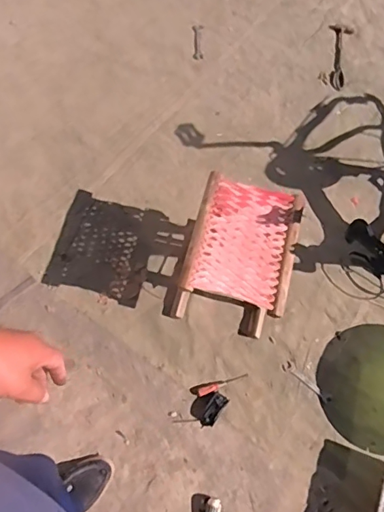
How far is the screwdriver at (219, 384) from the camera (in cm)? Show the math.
Edges: (191, 391), (247, 376)
Real span across the view ≈ 16.1 cm
Span in the image = sqrt((247 - 191)^2 + (391 - 376)^2) = 58 px
Focal length ≈ 480 px
Depth = focal length * real span / span in the image = 480 * 16.1 / 58 = 133.2 cm
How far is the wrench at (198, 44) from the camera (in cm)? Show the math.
Edges: (197, 24), (197, 60)
Real span across the view ≈ 13.1 cm
Span in the image = 60 - 24 = 36 px
Depth = focal length * real span / span in the image = 480 * 13.1 / 36 = 174.7 cm
